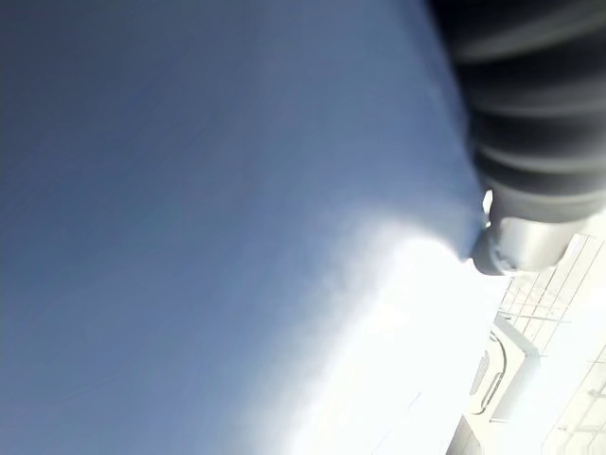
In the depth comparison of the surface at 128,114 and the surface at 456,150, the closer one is the surface at 128,114.
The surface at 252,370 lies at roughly 5.8 centimetres from the camera.
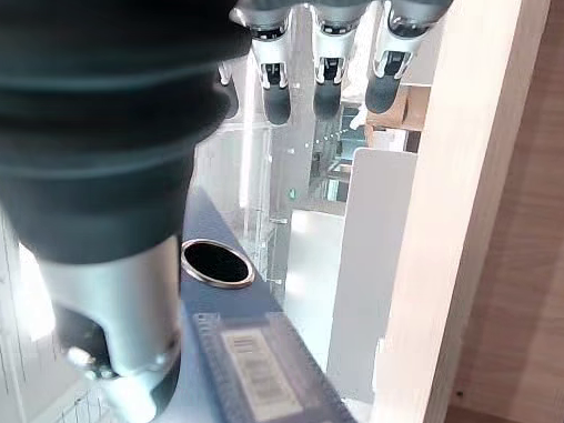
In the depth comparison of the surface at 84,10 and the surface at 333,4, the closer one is the surface at 84,10.
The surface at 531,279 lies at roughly 43.6 centimetres from the camera.
